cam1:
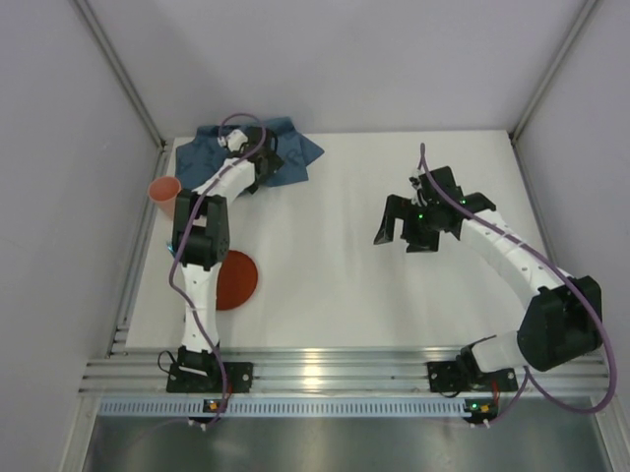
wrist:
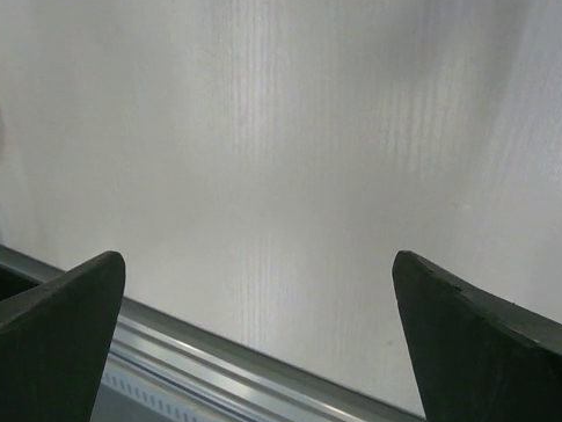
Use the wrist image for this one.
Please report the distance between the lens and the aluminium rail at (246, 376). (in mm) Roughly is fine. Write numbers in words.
Four hundred millimetres.
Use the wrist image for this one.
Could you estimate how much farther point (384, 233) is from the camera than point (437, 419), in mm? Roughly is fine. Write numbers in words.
One hundred fifty-five millimetres.
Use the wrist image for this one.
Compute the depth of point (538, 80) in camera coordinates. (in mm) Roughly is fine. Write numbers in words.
One hundred ninety-eight millimetres.
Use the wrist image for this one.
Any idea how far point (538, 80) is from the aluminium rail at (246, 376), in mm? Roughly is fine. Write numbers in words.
Three hundred nineteen millimetres.
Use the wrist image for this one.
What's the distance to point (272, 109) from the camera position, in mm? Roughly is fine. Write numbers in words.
Two hundred sixty-three millimetres.
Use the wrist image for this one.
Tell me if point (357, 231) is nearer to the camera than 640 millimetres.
Yes.
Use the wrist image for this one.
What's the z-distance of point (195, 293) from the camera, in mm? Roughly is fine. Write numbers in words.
Three hundred eighty-one millimetres.
